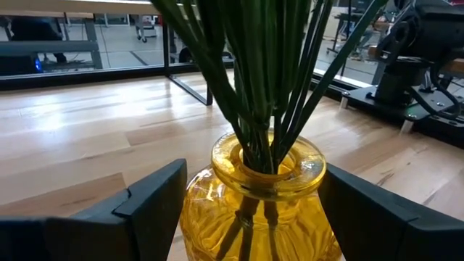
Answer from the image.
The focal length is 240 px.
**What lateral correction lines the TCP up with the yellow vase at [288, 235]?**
Right 1.1 centimeters.

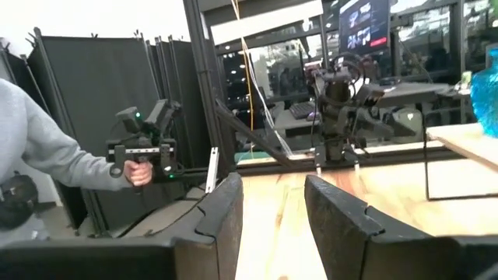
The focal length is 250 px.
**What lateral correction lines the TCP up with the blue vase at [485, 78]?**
Right 33.6 centimeters.

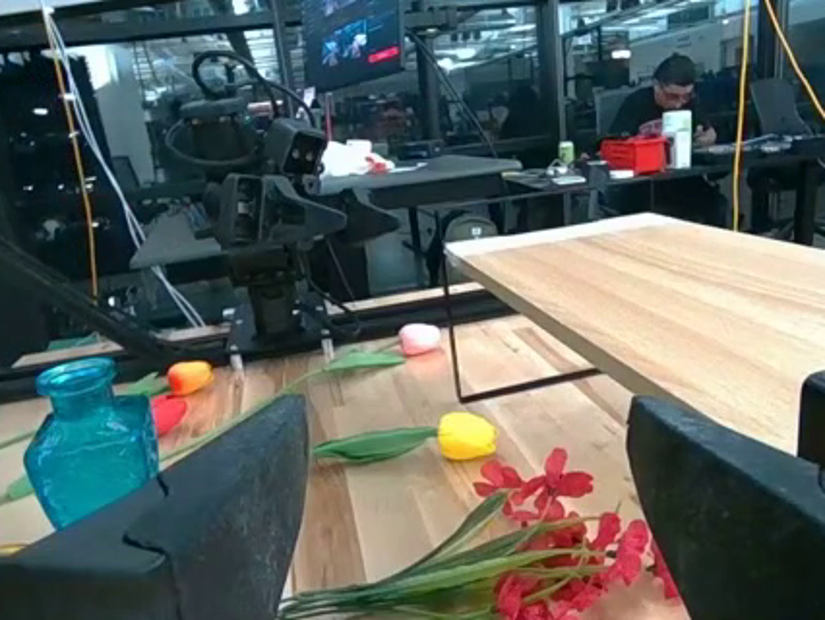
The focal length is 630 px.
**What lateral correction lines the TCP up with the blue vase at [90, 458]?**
Left 21.2 centimeters.

